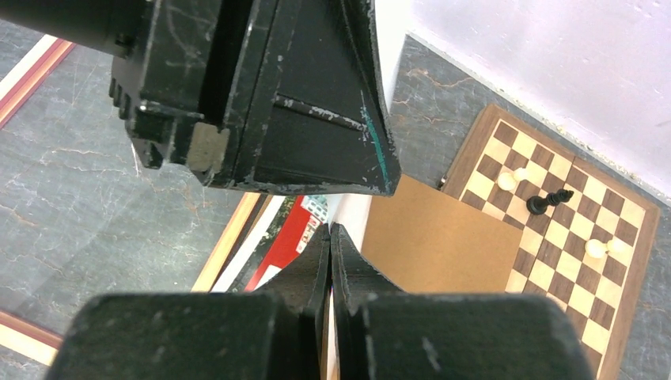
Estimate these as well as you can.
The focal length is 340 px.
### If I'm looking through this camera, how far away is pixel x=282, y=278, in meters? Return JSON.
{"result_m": 0.086}

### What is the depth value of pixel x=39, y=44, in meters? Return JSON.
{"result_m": 0.422}

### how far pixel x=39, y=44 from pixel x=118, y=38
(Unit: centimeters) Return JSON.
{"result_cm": 49.4}

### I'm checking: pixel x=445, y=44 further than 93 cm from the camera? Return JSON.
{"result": false}

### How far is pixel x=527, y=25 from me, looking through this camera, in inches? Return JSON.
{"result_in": 17.7}

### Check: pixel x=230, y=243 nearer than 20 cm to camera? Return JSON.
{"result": false}

